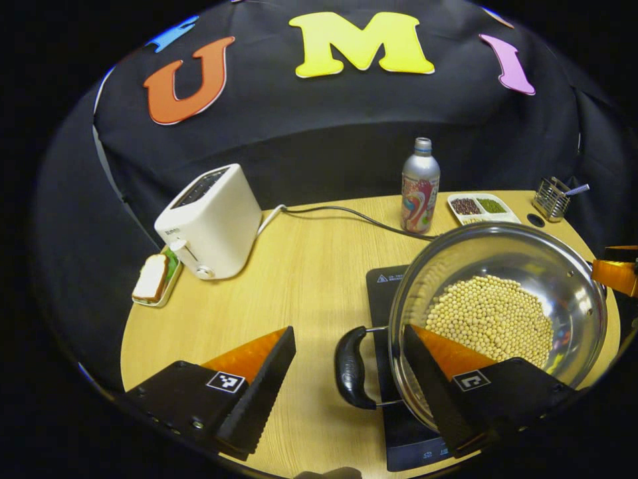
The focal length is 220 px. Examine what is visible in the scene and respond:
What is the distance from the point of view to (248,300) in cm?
34.1

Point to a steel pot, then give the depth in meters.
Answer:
[514, 266], 0.192 meters

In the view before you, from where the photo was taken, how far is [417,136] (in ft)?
1.475

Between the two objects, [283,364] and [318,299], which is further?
[318,299]

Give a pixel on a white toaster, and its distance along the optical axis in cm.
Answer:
(212, 222), 31.6 cm

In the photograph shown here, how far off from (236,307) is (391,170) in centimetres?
51.7

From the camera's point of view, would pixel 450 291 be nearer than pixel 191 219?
Yes

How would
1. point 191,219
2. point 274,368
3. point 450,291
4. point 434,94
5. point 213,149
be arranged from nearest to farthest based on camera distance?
point 274,368 < point 450,291 < point 191,219 < point 434,94 < point 213,149

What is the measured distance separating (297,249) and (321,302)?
0.481ft

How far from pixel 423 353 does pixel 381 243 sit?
307 millimetres

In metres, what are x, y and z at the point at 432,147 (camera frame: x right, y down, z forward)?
(0.294, -0.288, 0.465)

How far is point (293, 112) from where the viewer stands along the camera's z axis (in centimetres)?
43.1

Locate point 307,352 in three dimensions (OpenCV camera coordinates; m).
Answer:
(-0.022, 0.172, 0.252)

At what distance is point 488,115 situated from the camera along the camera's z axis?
14.08 inches

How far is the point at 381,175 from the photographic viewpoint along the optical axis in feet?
1.765

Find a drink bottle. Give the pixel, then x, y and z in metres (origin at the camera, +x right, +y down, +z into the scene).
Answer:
(421, 185), at (0.168, -0.104, 0.317)

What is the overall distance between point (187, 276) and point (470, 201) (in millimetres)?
689

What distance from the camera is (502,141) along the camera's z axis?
400 millimetres

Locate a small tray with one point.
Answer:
(165, 298)

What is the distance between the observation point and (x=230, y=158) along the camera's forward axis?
50.9 cm

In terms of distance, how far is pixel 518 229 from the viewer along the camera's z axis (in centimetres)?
17.8

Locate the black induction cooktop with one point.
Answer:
(381, 293)
